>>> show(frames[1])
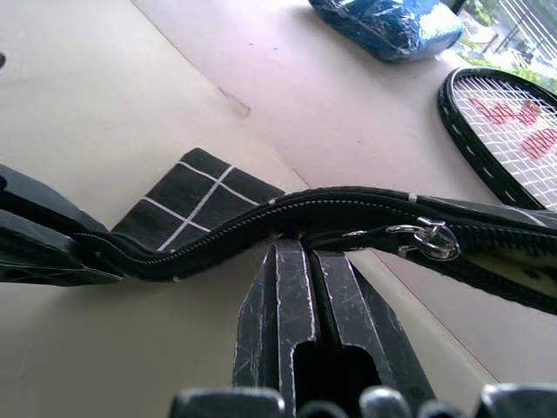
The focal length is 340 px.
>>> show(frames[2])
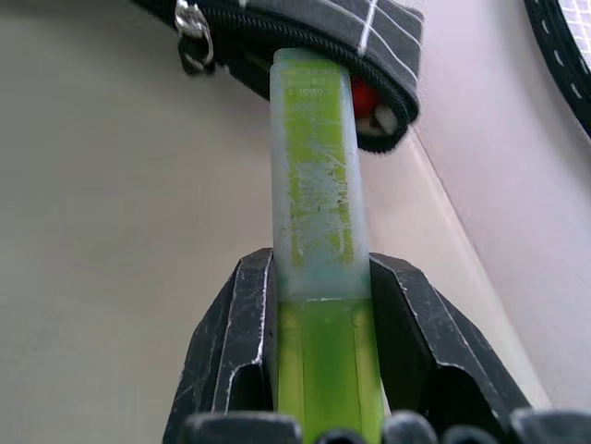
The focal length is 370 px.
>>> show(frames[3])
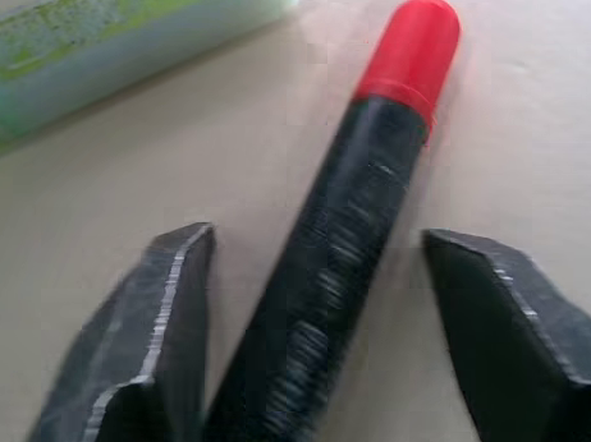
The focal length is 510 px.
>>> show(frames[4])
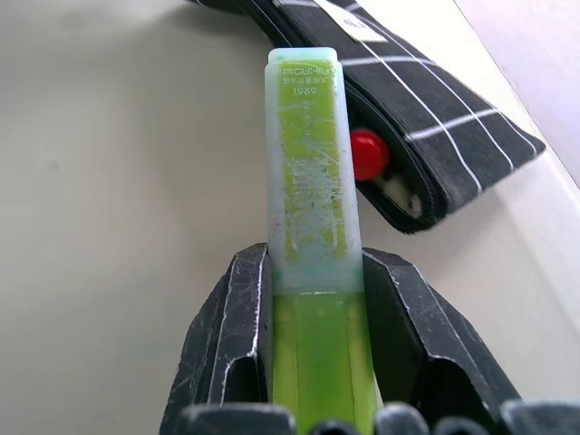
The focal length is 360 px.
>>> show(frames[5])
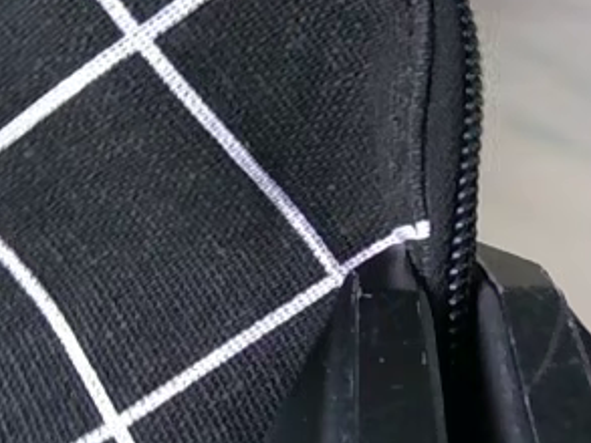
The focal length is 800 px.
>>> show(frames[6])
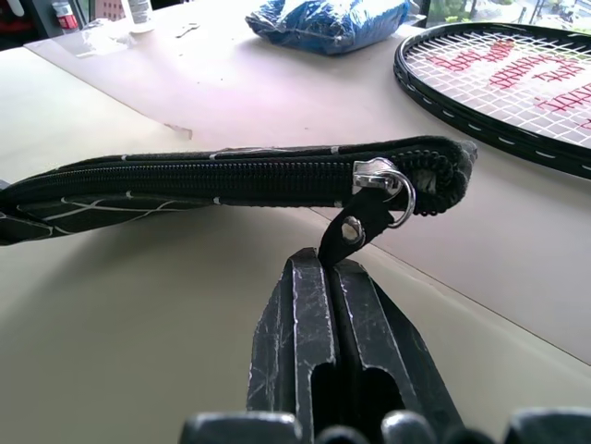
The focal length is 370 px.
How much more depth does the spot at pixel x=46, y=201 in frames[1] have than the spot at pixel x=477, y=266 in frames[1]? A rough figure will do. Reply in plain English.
by 5cm
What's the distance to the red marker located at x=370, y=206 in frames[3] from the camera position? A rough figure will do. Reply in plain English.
About 10cm.
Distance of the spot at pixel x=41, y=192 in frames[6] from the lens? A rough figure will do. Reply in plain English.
14cm or so.
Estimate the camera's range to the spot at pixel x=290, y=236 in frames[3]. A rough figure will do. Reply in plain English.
Roughly 10cm from the viewpoint.
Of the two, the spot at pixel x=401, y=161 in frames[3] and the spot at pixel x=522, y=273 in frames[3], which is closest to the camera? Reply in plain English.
The spot at pixel x=522, y=273 in frames[3] is closest.
